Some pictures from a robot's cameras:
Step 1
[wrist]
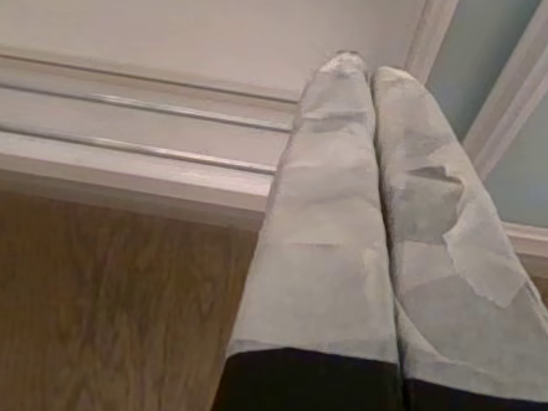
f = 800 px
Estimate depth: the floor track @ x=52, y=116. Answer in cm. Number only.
74.1
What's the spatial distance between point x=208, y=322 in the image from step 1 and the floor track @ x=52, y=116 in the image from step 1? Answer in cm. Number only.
24.1
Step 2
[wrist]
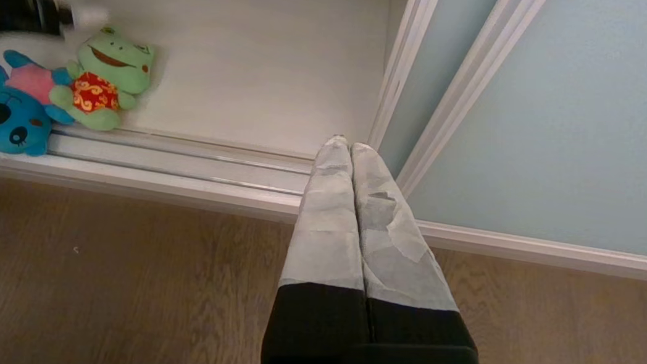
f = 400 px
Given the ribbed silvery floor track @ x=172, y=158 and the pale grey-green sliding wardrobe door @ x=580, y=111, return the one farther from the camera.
ribbed silvery floor track
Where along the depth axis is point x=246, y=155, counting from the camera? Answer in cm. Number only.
74.9
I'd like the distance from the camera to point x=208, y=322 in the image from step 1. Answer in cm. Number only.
76.1
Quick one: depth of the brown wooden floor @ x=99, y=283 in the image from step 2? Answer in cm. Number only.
70.1
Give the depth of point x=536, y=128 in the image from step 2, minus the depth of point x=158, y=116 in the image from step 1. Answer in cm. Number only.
-32.8
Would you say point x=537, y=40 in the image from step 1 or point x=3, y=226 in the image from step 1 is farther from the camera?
point x=3, y=226 in the image from step 1
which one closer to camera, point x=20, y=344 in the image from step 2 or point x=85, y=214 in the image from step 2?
point x=20, y=344 in the image from step 2
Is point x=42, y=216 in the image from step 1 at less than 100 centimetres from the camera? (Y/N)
Y.
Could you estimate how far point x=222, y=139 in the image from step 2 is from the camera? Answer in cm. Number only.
75.0
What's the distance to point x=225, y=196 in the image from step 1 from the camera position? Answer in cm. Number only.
73.6
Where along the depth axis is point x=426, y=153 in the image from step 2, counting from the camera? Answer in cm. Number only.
48.3
